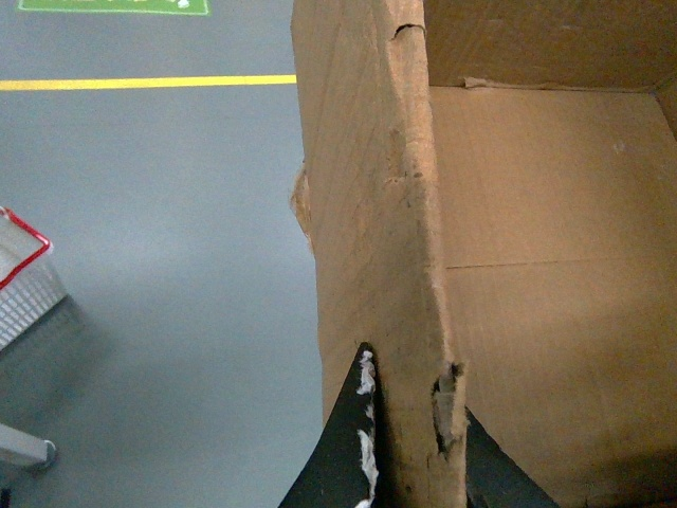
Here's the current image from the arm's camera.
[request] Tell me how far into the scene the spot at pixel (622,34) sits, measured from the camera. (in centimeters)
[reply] 29.8 cm from the camera.
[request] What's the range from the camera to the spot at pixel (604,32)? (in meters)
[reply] About 0.294 m from the camera.
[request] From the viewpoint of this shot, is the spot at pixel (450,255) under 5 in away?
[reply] nope
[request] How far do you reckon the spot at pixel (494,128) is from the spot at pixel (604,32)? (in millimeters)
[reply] About 92 mm.
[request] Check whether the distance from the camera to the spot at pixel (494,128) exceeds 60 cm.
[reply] nope
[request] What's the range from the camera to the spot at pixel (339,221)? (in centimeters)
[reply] Somewhere near 12.8 cm.
